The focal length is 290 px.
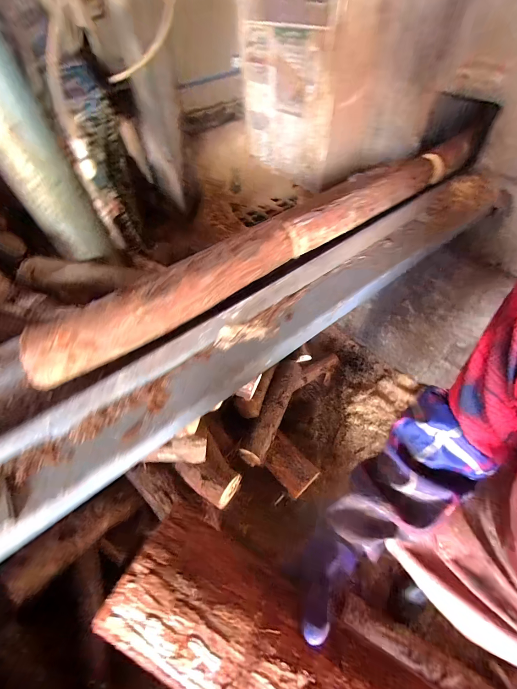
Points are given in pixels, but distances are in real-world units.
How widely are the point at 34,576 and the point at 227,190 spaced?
8.839 ft

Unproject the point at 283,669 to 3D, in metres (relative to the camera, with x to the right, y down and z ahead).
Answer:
(0.021, 0.281, 0.247)

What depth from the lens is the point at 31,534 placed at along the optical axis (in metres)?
0.373

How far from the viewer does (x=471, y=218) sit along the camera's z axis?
0.733m

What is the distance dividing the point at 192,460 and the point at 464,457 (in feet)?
2.245

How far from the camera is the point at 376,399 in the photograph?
1374mm

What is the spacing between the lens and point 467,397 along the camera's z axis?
27.7cm

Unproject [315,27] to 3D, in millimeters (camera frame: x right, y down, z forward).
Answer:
(139, -779, 702)

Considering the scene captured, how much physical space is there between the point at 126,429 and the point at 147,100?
2720mm

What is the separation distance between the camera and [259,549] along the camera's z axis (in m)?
1.057

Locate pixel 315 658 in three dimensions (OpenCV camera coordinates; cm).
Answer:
(5.1, 28.4, 25.8)

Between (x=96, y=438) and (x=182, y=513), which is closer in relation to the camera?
(x=182, y=513)

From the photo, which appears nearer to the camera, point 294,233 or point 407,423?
point 407,423

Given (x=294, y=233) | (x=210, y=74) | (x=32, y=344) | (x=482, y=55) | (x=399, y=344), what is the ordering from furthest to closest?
(x=210, y=74), (x=399, y=344), (x=482, y=55), (x=294, y=233), (x=32, y=344)

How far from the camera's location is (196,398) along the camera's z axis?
1.460 ft

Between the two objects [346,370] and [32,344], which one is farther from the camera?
[346,370]

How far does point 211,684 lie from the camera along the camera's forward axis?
239 mm

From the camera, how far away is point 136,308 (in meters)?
0.455

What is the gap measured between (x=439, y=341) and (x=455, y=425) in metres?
0.996

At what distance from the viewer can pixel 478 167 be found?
0.754 metres

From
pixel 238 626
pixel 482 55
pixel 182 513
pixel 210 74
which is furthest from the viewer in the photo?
pixel 210 74

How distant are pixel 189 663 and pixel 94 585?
2.583 feet

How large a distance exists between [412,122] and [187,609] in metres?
1.213
